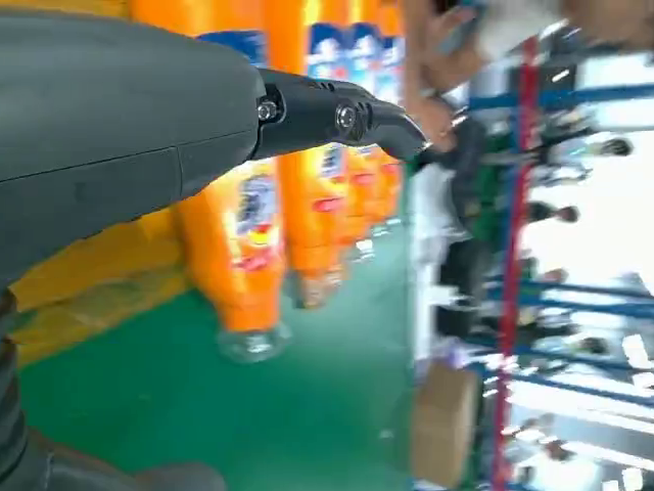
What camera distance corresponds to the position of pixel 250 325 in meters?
0.37

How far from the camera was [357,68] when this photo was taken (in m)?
0.46

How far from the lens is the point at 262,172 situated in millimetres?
331

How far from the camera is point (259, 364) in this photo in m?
0.45
